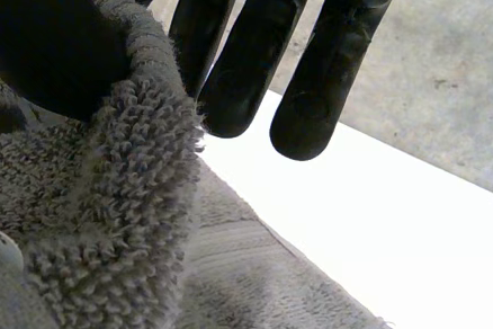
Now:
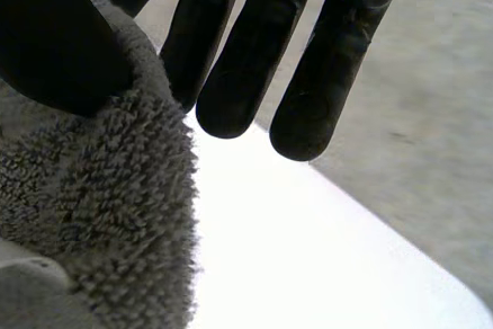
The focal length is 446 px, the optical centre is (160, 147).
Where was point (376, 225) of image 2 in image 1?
[439, 174]
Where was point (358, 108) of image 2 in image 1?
[394, 63]
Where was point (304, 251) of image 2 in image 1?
[384, 202]
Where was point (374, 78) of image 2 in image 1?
[404, 30]
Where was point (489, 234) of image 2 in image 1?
out of view
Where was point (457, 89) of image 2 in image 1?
[491, 23]
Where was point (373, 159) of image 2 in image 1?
[419, 110]
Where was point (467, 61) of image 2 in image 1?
out of view
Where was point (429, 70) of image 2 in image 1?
[458, 10]
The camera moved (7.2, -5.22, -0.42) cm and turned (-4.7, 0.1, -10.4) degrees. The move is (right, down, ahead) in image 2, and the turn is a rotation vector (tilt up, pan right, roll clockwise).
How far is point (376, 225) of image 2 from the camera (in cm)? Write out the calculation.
Match in image 1: (439, 174)
Lens distortion: small
Corrected for the turn = (439, 174) rotated by (4.7, -0.1, 10.4) degrees = (430, 187)
Disparity in x = 430 - 376 = 54 px
Pixels from centre = 430 - 160 = 270 px
Depth = (focal length * move right - pixels from centre * move ahead) / disparity = (446 * 7.2 - 270 * (-0.42)) / 54 = (3211.2 - (-113.4)) / 54 = 3324.6 / 54 = 61.6 cm
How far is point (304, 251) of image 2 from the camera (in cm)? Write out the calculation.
Match in image 1: (384, 202)
Lens distortion: small
Corrected for the turn = (384, 202) rotated by (4.7, -0.1, 10.4) degrees = (371, 204)
Disparity in x = 371 - 304 = 67 px
Pixels from centre = 371 - 160 = 211 px
Depth = (focal length * move right - pixels from centre * move ahead) / disparity = (446 * 7.2 - 211 * (-0.42)) / 67 = (3211.2 - (-88.62)) / 67 = 3299.82 / 67 = 49.3 cm
